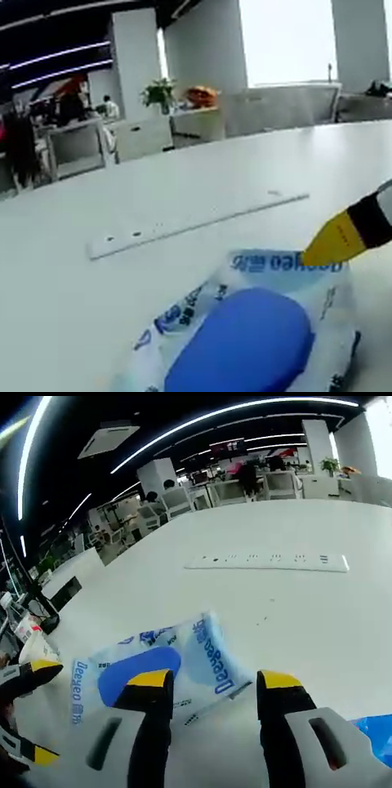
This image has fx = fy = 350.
the white power strip located at (196, 223) range from camera - 43.7 centimetres
straight-line distance pixel (19, 315) to the white power strip located at (196, 223) - 23.7 centimetres
pixel (186, 178) ↔ pixel (250, 157) distance - 18.9 centimetres
pixel (11, 279) to pixel (178, 342) dist - 27.9 centimetres
estimated depth of pixel (186, 178) - 67.5 centimetres
depth of pixel (19, 315) - 30.1 centimetres
range pixel (378, 62) to pixel (263, 245) - 275.3 centimetres
